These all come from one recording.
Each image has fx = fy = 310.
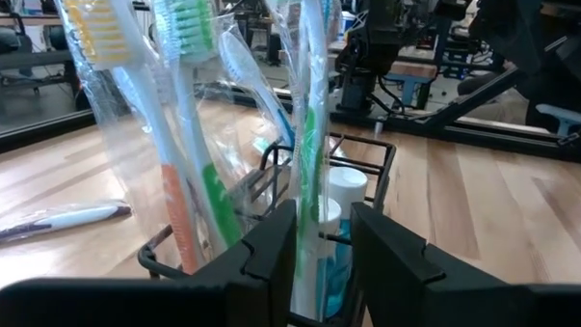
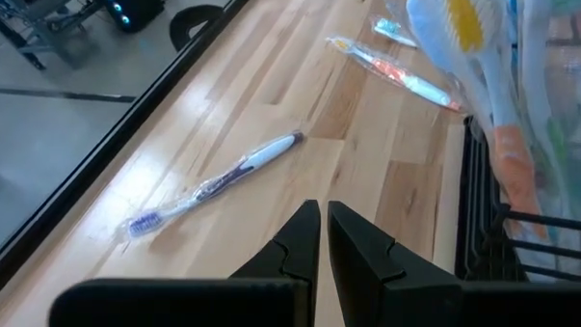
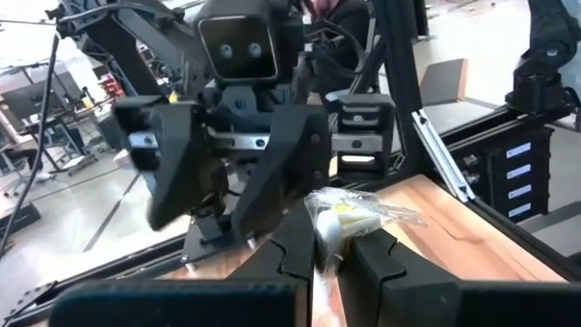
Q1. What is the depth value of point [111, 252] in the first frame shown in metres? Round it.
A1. Approximately 0.25 m

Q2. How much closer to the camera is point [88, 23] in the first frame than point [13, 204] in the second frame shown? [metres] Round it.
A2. 1.77 m

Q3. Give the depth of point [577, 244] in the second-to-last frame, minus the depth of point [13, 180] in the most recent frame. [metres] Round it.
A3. -4.17 m

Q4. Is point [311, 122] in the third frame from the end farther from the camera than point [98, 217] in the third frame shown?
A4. No

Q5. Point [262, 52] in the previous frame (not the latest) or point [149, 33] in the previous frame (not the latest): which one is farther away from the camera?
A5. Point [149, 33] in the previous frame (not the latest)

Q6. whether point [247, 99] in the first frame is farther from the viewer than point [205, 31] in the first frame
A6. Yes

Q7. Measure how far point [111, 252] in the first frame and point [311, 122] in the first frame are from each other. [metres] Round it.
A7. Approximately 0.22 m

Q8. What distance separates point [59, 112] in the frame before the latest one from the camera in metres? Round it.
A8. Approximately 2.47 m

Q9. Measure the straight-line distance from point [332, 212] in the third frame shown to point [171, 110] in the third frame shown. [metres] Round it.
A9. Approximately 0.14 m

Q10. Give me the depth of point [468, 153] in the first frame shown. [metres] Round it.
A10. Approximately 0.48 m

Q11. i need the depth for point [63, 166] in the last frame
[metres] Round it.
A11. Approximately 4.54 m

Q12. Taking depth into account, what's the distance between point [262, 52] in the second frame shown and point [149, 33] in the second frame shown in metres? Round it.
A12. Approximately 3.04 m

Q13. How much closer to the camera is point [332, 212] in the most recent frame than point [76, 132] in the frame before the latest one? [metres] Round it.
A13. 2.11 m

